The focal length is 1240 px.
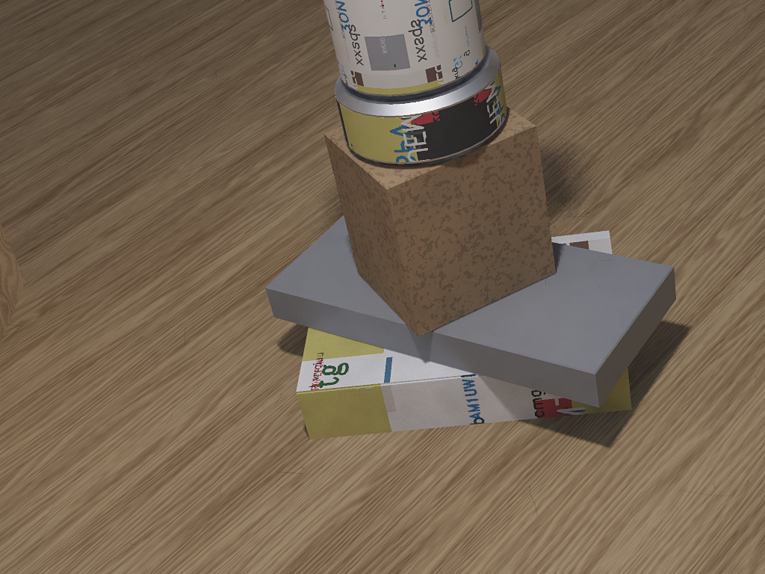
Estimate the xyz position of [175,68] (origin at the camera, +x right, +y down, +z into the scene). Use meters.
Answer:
(-0.192, -0.203, 1.153)

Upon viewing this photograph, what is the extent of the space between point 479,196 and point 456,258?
3.6 cm

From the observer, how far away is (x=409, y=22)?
573 millimetres

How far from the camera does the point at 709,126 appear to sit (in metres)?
0.890

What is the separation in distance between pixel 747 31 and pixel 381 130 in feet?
1.660

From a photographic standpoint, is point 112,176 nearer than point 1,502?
No

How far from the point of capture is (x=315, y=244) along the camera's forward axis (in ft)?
2.469

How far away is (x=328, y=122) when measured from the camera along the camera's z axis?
3.305ft

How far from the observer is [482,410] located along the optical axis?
676mm

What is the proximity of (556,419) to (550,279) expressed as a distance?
0.251 feet

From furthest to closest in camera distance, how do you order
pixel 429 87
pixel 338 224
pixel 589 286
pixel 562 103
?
pixel 562 103
pixel 338 224
pixel 589 286
pixel 429 87

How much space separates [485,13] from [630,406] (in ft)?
1.815

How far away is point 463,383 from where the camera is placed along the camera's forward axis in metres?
0.666

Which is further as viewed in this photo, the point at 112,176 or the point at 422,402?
the point at 112,176

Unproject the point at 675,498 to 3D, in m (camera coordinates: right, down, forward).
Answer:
(0.144, 0.104, 0.611)

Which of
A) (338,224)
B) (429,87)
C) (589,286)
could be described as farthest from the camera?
(338,224)

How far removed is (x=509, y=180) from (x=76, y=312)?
1.164ft

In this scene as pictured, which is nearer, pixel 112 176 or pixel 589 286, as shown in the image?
pixel 589 286

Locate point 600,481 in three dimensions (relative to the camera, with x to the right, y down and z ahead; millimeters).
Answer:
(111, 99, 630)

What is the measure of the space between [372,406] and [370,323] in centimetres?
4.6

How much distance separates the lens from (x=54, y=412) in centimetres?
76.3

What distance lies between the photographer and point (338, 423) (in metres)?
0.689

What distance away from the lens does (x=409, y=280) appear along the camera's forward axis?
0.638 meters
